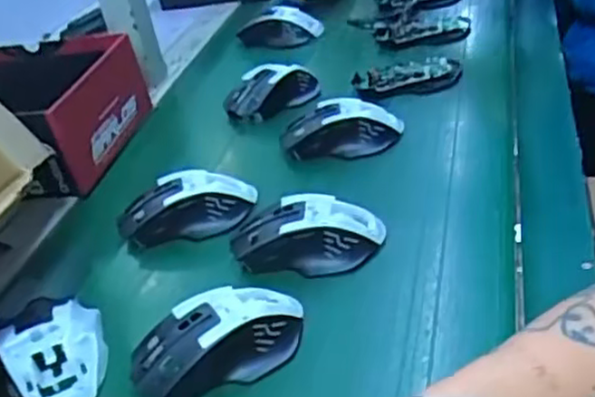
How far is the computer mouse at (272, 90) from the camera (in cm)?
76.6
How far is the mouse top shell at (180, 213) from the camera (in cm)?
59.7
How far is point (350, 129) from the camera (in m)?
0.654
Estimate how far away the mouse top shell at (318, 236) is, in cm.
53.3
